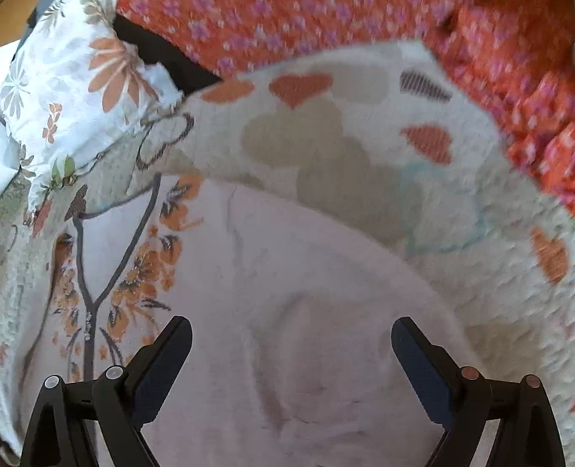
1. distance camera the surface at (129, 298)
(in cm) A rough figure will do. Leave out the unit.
20
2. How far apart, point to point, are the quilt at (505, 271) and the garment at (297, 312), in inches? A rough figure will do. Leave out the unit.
7
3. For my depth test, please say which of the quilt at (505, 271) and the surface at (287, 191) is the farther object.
surface at (287, 191)
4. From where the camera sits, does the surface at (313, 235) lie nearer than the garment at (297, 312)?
no
